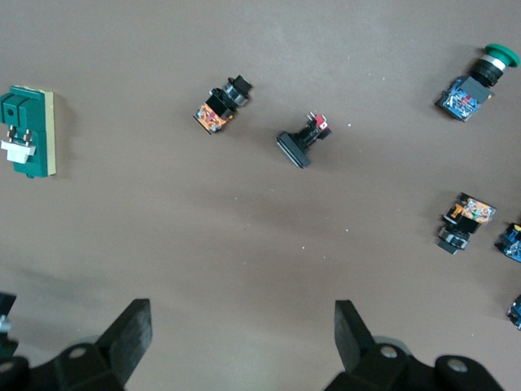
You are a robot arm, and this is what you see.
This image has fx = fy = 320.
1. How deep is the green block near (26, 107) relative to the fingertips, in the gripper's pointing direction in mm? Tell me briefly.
257mm along the approach axis.
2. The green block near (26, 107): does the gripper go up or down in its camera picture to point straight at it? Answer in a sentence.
Go up to aim at the green block near (26, 107).
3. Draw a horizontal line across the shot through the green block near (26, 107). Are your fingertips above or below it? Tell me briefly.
In the shot, the fingertips are below the green block near (26, 107).
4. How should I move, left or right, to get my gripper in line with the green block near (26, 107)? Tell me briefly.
left
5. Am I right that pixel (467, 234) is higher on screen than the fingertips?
Yes.
